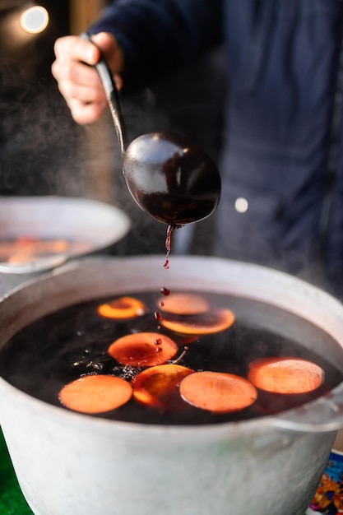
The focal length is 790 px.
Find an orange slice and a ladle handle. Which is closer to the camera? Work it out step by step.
Orange slice: at (218, 392), depth ≈ 71.5 cm
Ladle handle: at (111, 97), depth ≈ 84.9 cm
Depths: 71.5 < 84.9
Closer to the camera: orange slice
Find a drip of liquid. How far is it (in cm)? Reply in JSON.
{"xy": [168, 246], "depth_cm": 79.4}
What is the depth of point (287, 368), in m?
0.77
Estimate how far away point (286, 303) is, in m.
0.86
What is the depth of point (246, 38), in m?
1.12
